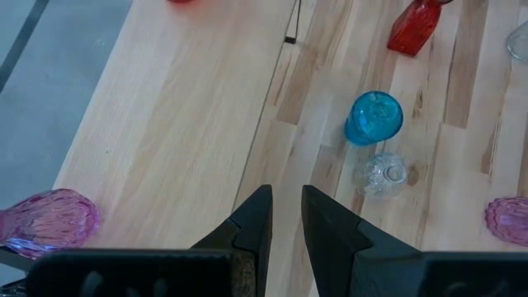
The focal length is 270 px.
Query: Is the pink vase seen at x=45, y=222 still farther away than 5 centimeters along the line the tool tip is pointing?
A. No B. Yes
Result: B. Yes
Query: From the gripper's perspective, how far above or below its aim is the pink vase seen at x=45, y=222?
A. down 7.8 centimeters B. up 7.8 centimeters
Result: A. down 7.8 centimeters
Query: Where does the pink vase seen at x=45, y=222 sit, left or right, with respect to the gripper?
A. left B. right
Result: A. left
